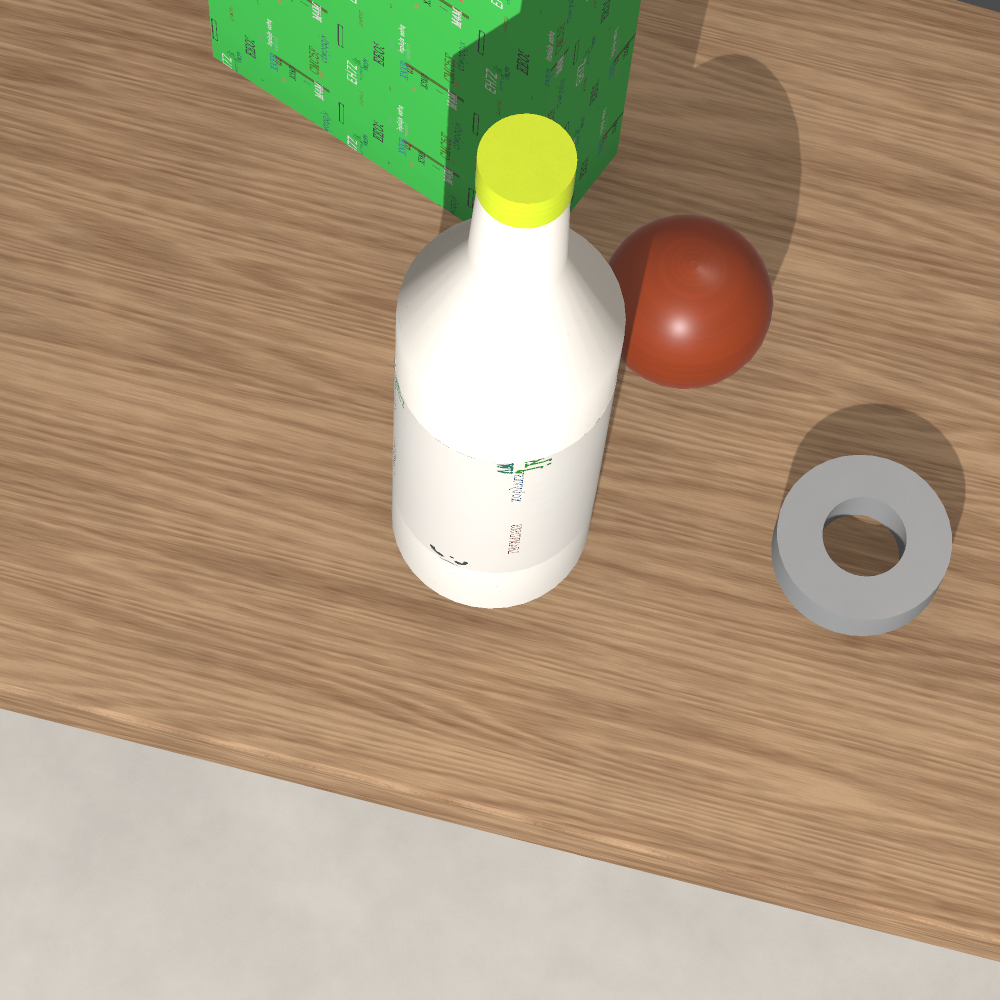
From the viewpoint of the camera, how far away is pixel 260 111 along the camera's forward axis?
1.32 meters

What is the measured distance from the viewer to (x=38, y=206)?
1304 millimetres

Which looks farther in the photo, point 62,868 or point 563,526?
point 62,868

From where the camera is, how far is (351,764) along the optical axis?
1.23 metres

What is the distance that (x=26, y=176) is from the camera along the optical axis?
1308 mm

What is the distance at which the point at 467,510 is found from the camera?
1.16 metres

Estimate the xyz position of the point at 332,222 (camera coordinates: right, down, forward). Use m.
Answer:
(-0.066, -0.110, 1.306)

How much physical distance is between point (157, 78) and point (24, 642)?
0.796 ft

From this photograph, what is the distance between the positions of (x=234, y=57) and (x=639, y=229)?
185mm

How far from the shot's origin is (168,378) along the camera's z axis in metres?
1.28

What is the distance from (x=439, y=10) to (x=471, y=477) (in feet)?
0.56

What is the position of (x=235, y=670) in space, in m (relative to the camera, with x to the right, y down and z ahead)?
(-0.099, 0.064, 1.238)

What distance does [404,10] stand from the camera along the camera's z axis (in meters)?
1.19

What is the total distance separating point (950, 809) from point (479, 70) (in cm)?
32.4

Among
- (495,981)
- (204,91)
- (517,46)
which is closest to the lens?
(517,46)

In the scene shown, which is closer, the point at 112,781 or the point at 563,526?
the point at 563,526

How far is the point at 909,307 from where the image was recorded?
1303mm
